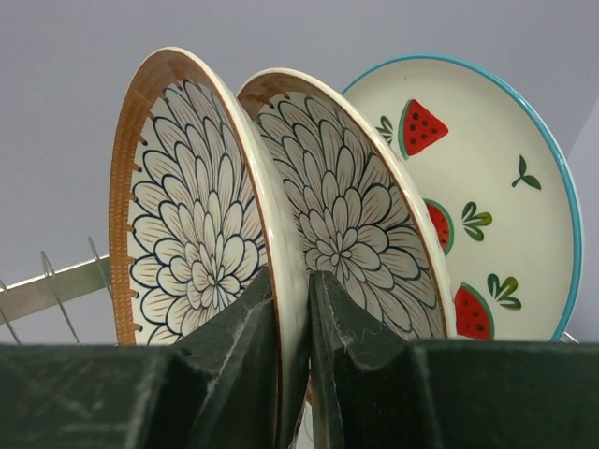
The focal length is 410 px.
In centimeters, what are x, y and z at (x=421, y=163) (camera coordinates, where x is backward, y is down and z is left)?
(-24.5, -3.7, -7.4)

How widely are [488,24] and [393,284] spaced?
41.6cm

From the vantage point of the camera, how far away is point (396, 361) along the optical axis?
0.122 feet

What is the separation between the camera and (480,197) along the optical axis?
216 mm

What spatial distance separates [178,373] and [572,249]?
0.614 feet

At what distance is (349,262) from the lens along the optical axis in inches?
8.10

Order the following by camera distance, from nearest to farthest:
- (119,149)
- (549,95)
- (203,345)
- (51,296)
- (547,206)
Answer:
1. (203,345)
2. (547,206)
3. (119,149)
4. (51,296)
5. (549,95)

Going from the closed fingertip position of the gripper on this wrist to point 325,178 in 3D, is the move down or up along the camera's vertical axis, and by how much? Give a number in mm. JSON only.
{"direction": "up", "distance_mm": 41}

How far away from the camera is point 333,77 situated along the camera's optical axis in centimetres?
43.9

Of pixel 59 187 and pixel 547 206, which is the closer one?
pixel 547 206

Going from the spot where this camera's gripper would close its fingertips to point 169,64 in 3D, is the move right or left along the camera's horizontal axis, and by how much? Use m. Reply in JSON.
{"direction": "left", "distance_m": 0.059}

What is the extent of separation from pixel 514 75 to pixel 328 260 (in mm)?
457

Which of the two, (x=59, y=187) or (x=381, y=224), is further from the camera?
(x=59, y=187)

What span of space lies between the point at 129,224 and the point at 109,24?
0.205 metres

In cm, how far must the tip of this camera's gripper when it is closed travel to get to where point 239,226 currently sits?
6.3

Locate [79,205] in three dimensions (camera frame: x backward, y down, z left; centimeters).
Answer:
(-42.7, -2.0, 23.2)

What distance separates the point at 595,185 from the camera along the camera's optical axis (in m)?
0.634

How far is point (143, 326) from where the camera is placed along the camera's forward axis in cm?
23.7

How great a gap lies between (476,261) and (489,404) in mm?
210

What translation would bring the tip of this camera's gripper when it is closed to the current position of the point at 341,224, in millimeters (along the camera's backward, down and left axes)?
(-54, -18, -23)

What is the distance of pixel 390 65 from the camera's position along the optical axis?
241 millimetres

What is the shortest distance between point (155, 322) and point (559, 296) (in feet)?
0.687

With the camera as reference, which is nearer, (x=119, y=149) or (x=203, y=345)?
(x=203, y=345)

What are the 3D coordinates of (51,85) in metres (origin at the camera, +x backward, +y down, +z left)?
(-0.352, -0.121, 0.216)

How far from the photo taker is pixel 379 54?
0.441 meters

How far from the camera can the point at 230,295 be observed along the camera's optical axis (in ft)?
0.689

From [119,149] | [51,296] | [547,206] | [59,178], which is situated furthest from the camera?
[59,178]
